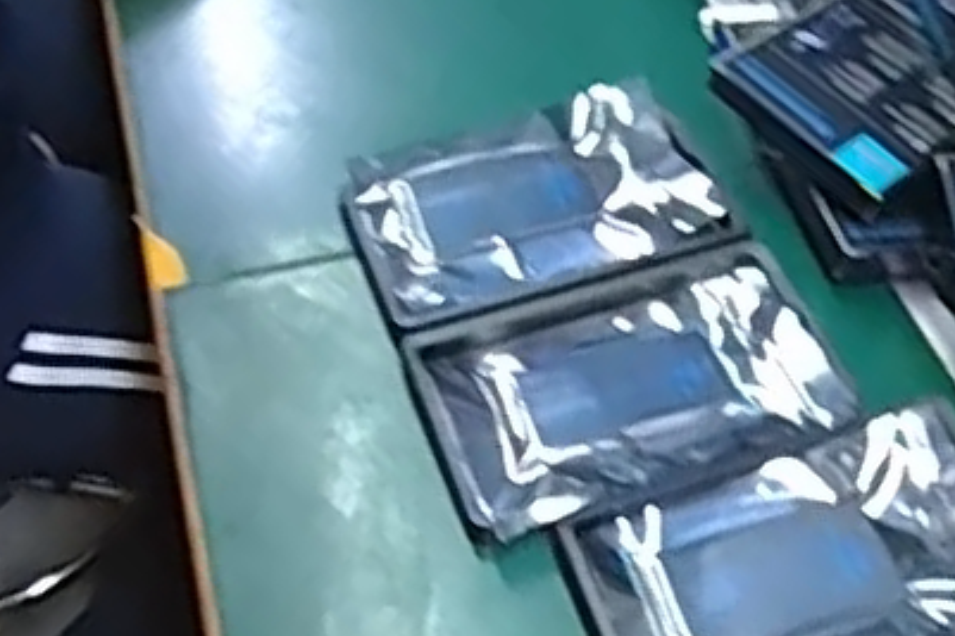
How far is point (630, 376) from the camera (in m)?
0.553
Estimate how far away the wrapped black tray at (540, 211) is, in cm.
62.3
